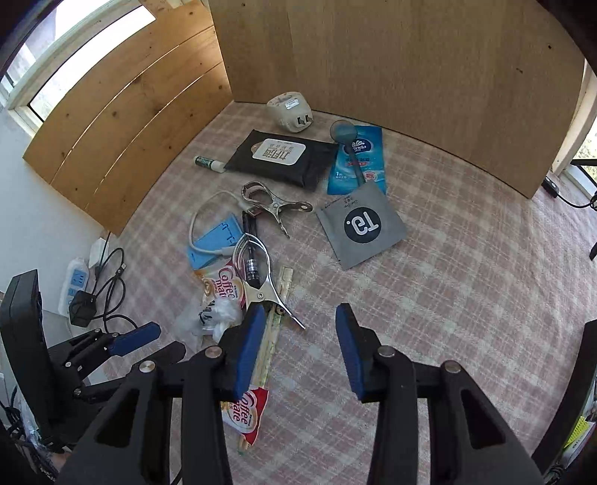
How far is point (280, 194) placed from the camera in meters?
0.26

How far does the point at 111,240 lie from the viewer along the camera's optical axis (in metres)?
0.33

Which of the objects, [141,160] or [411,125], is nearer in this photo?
[411,125]

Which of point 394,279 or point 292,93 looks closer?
point 394,279

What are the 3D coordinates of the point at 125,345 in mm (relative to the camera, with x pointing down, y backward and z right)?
(87, -149, -156)

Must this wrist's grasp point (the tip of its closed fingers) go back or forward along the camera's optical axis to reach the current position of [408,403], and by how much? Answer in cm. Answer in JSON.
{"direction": "back", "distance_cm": 8.0}

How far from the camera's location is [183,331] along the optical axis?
0.739ft

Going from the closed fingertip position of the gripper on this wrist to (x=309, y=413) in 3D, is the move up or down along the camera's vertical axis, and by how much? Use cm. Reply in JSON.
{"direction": "down", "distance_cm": 11.2}

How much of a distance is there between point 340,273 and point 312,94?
0.879ft

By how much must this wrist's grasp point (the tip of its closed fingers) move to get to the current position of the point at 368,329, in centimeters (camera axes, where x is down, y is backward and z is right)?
(-0.1, 3.7, 2.9)

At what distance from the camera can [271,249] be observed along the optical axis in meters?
0.24

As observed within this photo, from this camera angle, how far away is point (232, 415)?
0.560 feet

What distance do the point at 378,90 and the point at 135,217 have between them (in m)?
0.43

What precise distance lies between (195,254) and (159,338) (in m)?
0.12

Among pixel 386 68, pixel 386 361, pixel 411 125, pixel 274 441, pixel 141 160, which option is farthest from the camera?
pixel 141 160

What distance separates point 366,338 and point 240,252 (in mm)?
180

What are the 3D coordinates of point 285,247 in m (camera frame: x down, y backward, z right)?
(-0.001, -0.236, -0.014)

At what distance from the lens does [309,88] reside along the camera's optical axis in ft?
0.93

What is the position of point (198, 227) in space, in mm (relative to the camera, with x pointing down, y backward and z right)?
(-27, -277, -131)

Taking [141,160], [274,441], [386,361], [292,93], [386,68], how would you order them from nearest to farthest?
[386,361] < [274,441] < [386,68] < [292,93] < [141,160]

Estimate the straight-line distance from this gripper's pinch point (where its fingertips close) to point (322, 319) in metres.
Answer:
0.08

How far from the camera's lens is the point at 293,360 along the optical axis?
0.626 ft

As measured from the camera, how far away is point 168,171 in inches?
13.78

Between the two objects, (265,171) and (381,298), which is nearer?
(381,298)

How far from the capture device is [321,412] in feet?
0.54

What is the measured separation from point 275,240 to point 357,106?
8.51 inches

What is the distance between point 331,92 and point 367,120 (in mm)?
65
